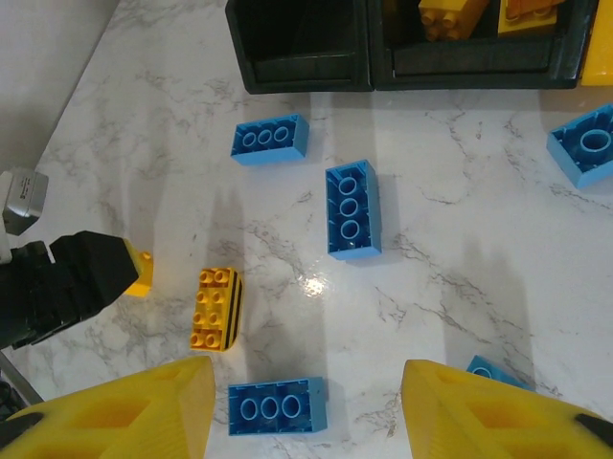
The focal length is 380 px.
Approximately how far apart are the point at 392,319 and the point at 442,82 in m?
0.156

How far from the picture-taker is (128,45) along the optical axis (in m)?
0.520

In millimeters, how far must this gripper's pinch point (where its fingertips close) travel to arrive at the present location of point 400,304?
160

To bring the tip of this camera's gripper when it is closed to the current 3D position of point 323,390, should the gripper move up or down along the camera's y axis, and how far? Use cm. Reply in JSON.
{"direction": "down", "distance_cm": 6.6}

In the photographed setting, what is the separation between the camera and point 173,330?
1.068 ft

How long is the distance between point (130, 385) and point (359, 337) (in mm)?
192

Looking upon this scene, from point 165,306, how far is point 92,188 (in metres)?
0.211

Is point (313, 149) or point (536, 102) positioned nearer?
point (536, 102)

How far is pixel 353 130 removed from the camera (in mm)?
298

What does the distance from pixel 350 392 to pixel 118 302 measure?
0.253m

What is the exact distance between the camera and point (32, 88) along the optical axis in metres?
0.574

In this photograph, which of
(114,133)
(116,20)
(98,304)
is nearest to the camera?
(98,304)

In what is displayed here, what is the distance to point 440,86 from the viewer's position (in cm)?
24.5

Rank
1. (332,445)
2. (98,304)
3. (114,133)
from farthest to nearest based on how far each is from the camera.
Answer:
(114,133), (98,304), (332,445)

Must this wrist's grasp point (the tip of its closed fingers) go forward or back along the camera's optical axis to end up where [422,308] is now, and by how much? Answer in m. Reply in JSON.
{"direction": "forward", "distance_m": 0.141}

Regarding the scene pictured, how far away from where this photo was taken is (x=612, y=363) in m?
0.184

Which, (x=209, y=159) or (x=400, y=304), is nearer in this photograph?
(x=400, y=304)

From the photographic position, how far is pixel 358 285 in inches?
10.18

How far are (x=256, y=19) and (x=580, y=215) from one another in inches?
10.93

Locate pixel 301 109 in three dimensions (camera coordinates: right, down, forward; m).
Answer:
(-0.004, -0.109, 0.331)

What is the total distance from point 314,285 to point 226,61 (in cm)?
27.2

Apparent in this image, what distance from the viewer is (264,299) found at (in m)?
0.291

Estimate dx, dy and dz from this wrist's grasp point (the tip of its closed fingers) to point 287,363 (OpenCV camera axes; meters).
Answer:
(-0.014, 0.057, 0.173)

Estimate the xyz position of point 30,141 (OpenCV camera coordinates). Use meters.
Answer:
(-0.436, -0.145, 0.590)

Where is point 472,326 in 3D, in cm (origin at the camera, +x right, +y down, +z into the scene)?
(9.7, 5.5, 21.8)

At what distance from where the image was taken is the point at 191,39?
0.449 m

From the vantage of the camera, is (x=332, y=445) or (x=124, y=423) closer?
(x=124, y=423)
